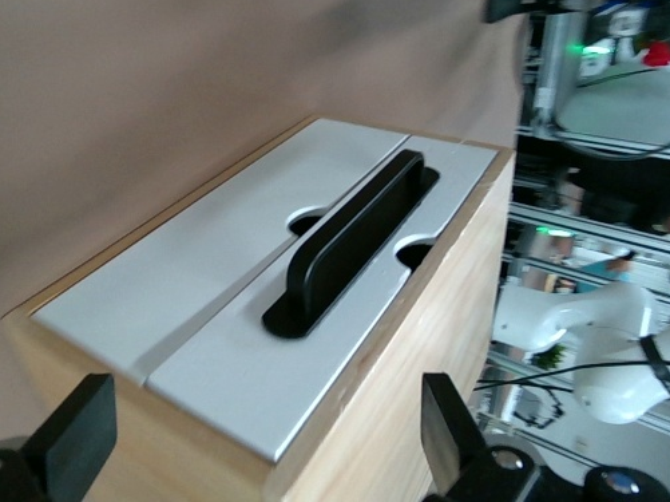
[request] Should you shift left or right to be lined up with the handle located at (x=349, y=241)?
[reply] right
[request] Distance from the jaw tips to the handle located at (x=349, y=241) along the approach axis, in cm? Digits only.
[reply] 16.5
